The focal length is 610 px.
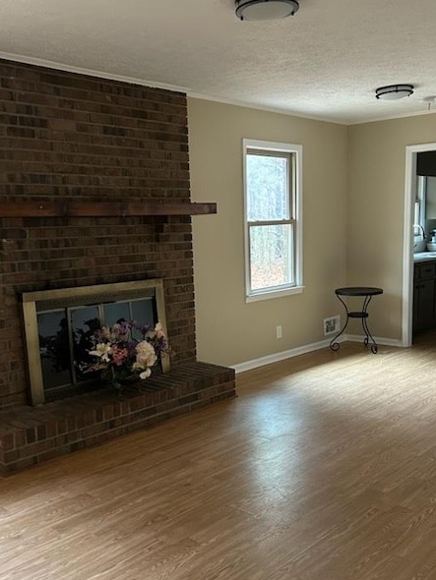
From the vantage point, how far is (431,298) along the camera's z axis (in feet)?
23.5

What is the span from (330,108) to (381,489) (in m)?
3.99

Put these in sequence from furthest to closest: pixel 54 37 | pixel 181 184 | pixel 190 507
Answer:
pixel 181 184 → pixel 54 37 → pixel 190 507

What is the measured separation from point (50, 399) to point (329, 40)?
2.81m

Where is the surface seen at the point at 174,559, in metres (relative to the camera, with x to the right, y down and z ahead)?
(-0.18, 1.13, 2.46)

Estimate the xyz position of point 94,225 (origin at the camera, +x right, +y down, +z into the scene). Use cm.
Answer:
(-87, -45, 434)

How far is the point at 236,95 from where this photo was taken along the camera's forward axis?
5230 millimetres

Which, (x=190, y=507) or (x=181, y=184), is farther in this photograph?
(x=181, y=184)

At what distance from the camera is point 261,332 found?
232 inches

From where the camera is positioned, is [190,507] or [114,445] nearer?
[190,507]

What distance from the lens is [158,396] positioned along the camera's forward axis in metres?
4.25

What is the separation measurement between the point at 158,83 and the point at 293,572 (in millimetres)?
3617

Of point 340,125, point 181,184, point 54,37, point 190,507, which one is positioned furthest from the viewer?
point 340,125

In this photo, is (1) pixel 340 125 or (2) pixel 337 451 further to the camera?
(1) pixel 340 125

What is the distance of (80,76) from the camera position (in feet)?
13.8

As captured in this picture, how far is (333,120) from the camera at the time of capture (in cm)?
662

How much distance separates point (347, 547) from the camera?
2.51 m

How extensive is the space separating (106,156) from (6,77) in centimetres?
86

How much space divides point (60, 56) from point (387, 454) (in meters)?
3.13

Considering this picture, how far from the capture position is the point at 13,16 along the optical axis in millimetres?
3125

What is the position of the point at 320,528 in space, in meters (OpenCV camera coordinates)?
(0.47, 1.09, 2.69)

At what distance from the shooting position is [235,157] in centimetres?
552

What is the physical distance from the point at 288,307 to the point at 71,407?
2.92m
